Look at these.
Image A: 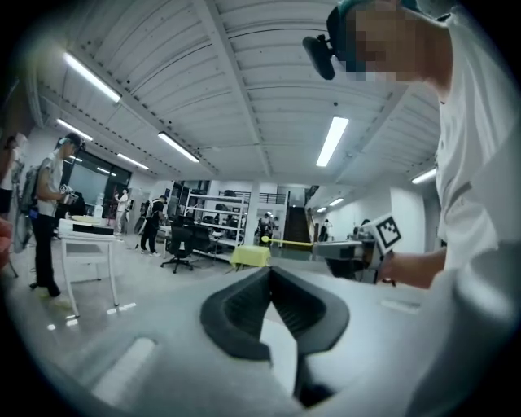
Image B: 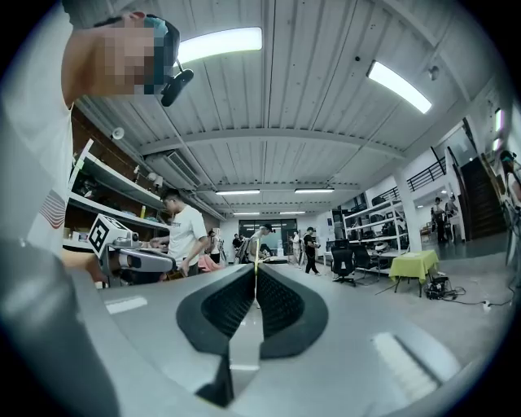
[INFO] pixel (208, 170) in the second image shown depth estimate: 295 centimeters
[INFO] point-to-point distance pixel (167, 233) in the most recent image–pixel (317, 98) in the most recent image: 391 centimeters
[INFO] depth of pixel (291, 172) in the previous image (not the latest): 371 centimeters
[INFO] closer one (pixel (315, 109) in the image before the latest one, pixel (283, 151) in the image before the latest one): pixel (315, 109) in the image before the latest one
